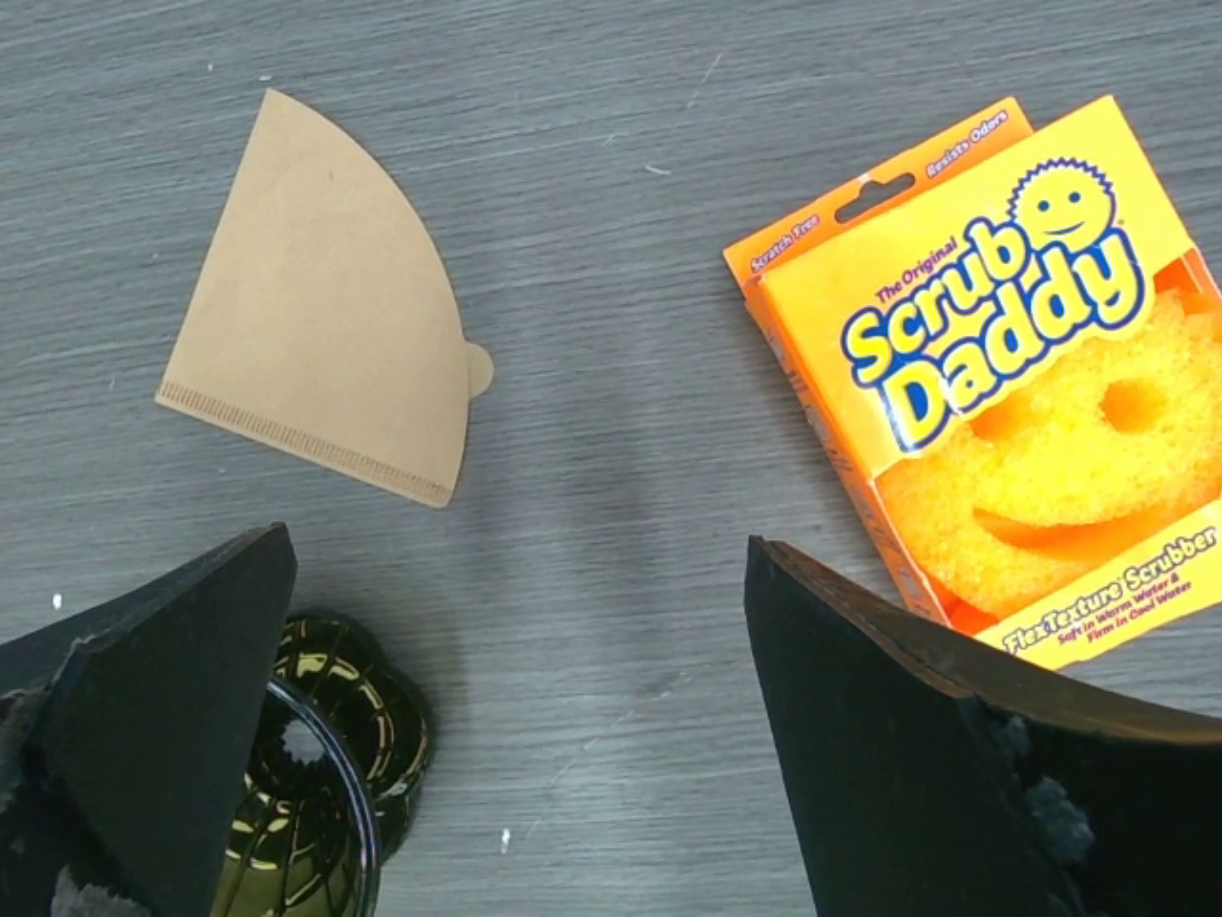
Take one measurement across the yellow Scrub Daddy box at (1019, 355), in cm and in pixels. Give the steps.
Actual span ≈ 15.6 cm
Opposite edges: (910, 151), (1162, 621)
Span in the image = √((1162 - 910)² + (621 - 151)²) = 533 px
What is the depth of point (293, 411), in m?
0.293
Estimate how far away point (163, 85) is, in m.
0.299
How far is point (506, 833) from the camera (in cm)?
28.4
